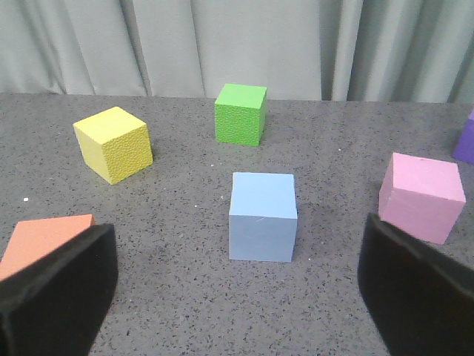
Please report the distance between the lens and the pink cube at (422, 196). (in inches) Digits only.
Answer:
13.4
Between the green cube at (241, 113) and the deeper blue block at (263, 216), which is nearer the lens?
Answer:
deeper blue block
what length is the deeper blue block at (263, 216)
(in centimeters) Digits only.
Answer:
8.3
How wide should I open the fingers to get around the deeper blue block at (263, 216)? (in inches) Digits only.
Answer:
2.3
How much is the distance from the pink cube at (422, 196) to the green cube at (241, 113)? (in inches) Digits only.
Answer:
9.2
